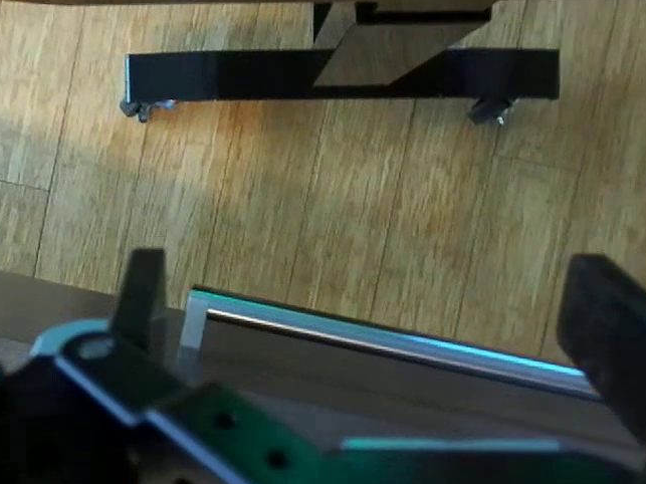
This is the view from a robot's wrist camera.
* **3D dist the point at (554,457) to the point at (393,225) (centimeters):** 101.8
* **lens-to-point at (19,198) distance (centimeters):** 114.8
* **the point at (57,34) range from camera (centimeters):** 112.5
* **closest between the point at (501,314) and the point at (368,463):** point at (368,463)
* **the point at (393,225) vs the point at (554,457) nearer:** point at (554,457)
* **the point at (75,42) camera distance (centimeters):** 112.3
